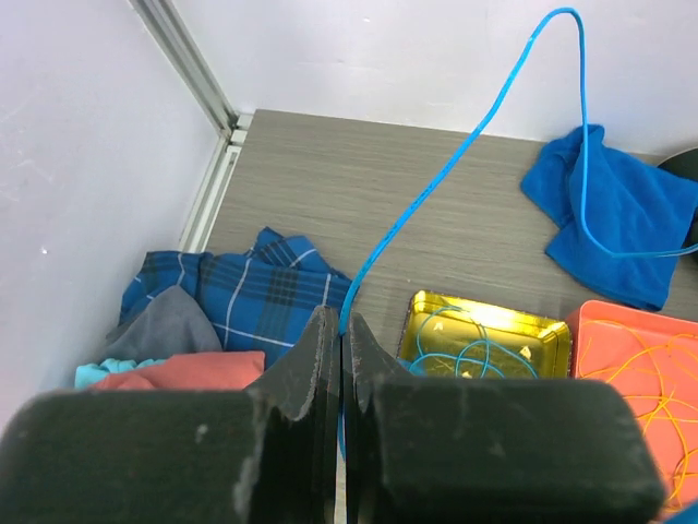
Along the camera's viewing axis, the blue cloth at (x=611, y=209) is 475 millimetres out.
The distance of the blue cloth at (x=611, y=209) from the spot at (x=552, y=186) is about 73 millimetres.
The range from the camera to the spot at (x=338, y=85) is 570 millimetres.
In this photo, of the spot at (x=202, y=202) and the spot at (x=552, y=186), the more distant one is the spot at (x=202, y=202).
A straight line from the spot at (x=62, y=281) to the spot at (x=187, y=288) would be 127 millimetres long.
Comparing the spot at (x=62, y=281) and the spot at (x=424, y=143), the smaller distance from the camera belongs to the spot at (x=62, y=281).
